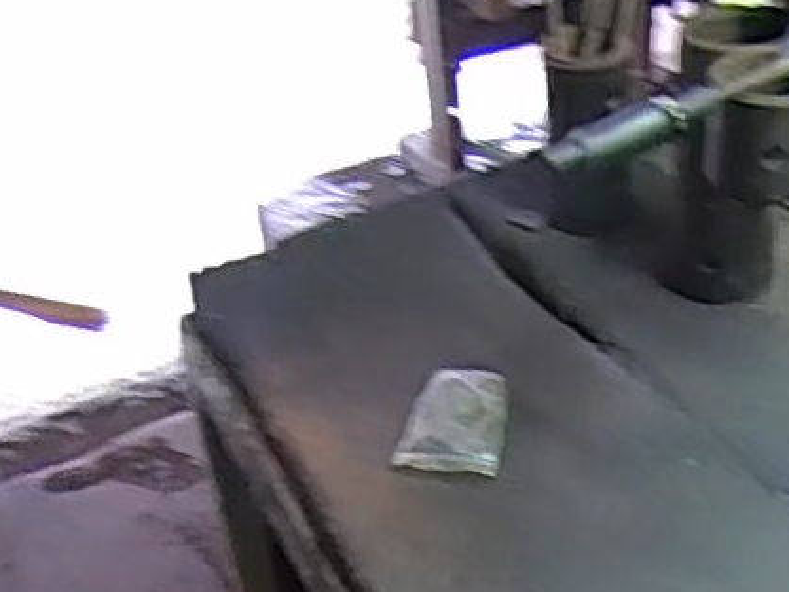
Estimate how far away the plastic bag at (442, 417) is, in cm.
88.4
